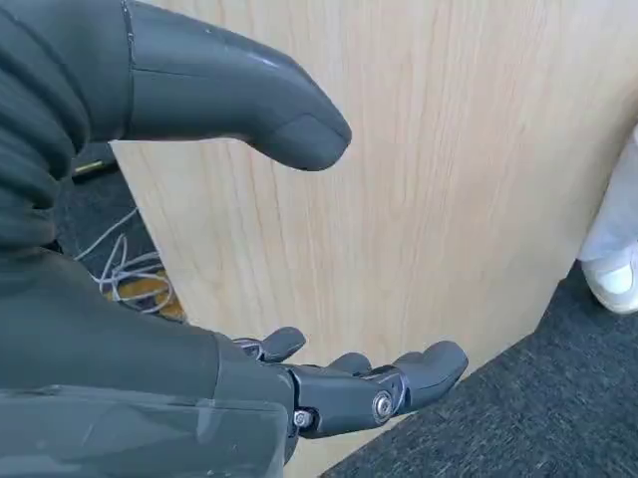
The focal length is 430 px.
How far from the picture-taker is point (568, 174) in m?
0.48

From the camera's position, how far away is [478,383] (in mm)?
736

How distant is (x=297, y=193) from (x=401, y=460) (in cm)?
52.6

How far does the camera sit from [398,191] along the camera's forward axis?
1.167ft

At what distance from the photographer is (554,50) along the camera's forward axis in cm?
34.2

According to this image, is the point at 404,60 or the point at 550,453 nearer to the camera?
the point at 404,60

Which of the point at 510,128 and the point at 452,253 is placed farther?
the point at 452,253

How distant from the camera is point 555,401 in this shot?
2.333ft

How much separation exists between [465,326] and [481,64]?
1.302 ft

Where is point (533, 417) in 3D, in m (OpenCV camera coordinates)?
(0.360, 0.300, 0.690)

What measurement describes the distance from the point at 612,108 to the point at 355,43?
34.7 centimetres

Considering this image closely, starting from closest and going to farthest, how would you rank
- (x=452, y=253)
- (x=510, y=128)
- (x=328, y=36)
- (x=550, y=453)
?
(x=328, y=36) < (x=510, y=128) < (x=452, y=253) < (x=550, y=453)

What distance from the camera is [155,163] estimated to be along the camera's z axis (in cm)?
24.5

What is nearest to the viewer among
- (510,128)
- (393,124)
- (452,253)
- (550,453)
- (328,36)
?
(328,36)

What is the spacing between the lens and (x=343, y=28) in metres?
0.25

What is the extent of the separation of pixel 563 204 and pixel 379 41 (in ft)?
1.26

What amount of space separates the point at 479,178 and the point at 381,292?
0.15 metres

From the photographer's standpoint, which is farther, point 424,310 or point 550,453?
point 550,453

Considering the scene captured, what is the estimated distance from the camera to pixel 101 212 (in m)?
1.20

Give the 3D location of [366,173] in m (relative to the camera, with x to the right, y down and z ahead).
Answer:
(0.037, -0.050, 0.326)

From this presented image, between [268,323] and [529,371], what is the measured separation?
593 mm

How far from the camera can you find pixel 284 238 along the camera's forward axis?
32.6 centimetres

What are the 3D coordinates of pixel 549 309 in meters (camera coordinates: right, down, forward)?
(0.478, 0.146, 0.855)
